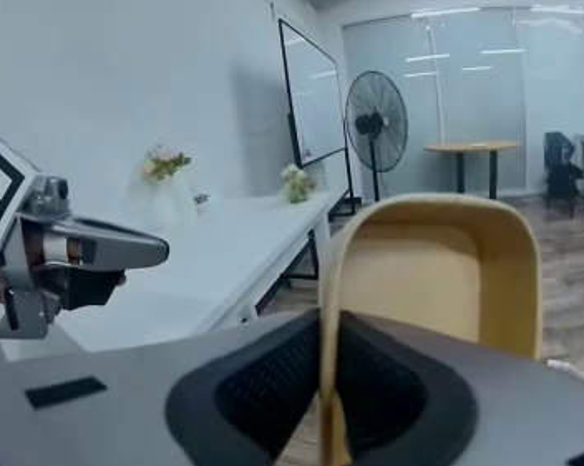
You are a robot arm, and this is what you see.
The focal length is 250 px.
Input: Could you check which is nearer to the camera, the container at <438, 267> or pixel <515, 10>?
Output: container at <438, 267>
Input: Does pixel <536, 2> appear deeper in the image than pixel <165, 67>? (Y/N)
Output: Y.
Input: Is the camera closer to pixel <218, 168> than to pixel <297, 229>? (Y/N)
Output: N.
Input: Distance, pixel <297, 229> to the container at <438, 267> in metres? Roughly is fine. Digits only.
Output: 0.6
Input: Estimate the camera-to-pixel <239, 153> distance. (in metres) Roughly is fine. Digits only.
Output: 1.4
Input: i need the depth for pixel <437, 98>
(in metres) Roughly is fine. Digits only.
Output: 2.4
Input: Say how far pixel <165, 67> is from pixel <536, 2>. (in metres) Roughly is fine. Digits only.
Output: 4.0
